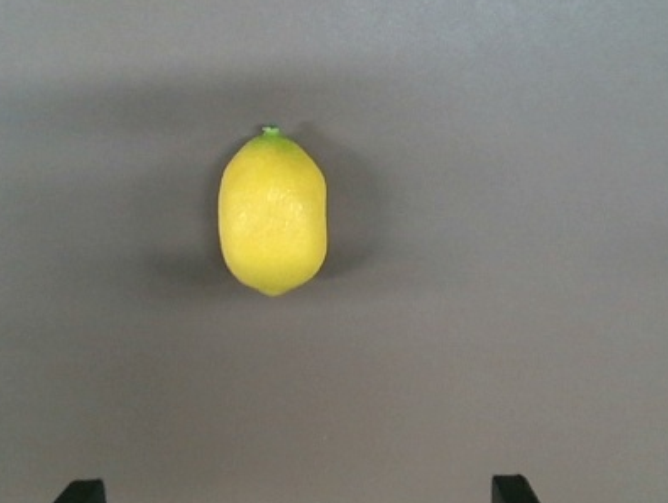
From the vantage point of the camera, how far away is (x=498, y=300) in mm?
408

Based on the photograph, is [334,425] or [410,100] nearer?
[410,100]

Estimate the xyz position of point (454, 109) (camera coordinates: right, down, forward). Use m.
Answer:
(0.068, -0.081, 0.370)

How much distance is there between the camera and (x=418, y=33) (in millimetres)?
358

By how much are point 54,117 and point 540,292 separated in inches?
12.20

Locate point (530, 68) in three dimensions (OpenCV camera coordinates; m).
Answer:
(0.109, -0.102, 0.361)

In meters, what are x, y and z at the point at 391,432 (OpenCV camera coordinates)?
(0.039, 0.123, 0.443)

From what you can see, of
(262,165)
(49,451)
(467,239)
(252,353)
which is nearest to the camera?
(262,165)

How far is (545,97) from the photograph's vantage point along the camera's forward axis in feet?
1.199

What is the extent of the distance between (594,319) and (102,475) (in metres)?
0.353

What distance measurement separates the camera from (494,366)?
423 mm

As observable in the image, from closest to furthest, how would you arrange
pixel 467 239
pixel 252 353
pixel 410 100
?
pixel 410 100 < pixel 467 239 < pixel 252 353

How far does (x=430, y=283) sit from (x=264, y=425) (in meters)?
0.151

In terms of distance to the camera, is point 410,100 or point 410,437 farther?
point 410,437

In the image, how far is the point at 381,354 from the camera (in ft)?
1.392

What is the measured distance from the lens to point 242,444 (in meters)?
0.452

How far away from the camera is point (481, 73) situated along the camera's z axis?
0.363m

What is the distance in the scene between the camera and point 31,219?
1.327ft

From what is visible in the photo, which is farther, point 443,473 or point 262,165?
point 443,473

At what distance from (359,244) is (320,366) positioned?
8.8 centimetres

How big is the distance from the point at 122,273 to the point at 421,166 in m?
0.197

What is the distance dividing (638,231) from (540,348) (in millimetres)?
94

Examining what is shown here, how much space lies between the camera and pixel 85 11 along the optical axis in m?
0.362
